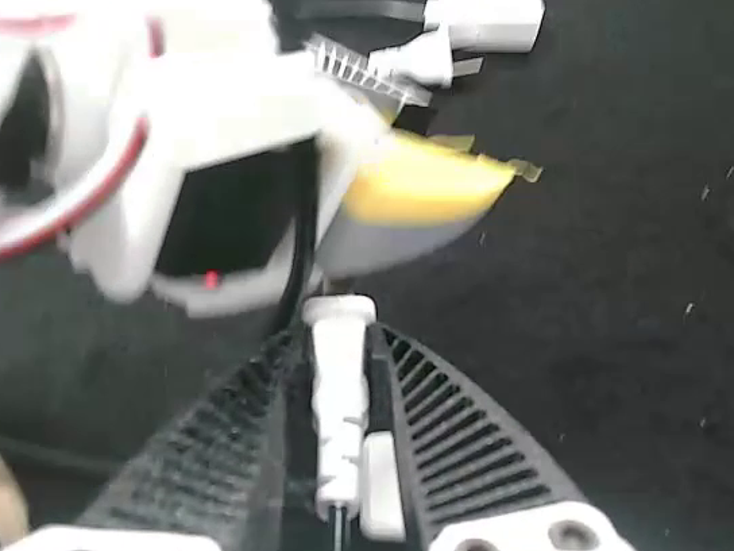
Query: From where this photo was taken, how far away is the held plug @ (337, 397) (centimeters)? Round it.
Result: 12 cm.
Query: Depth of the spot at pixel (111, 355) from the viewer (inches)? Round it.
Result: 8 in.
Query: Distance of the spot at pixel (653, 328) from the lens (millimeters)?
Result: 227 mm.
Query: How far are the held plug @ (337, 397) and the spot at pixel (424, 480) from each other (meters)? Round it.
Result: 0.04 m.
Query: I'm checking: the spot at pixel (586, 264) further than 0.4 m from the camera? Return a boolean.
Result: False
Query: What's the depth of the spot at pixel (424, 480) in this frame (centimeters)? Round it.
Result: 9 cm.
